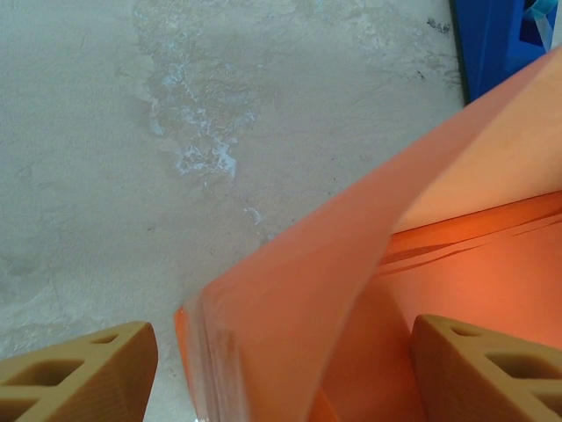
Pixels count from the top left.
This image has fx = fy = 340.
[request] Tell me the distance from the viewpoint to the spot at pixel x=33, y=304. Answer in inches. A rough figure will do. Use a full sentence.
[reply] The range from the camera to the spot at pixel x=33, y=304 is 8 inches.
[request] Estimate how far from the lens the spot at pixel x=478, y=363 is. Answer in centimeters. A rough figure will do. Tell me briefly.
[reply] The depth of the spot at pixel x=478, y=363 is 7 centimeters.
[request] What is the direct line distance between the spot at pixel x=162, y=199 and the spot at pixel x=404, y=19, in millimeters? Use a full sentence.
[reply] The direct distance between the spot at pixel x=162, y=199 and the spot at pixel x=404, y=19 works out to 299 millimeters.
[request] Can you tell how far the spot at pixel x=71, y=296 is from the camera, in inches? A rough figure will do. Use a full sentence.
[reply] From where the picture was taken, the spot at pixel x=71, y=296 is about 8 inches away.
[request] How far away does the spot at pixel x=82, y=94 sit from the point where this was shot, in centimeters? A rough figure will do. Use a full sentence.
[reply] From the lens, the spot at pixel x=82, y=94 is about 23 centimeters away.
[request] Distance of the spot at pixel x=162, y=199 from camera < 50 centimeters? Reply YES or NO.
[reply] YES
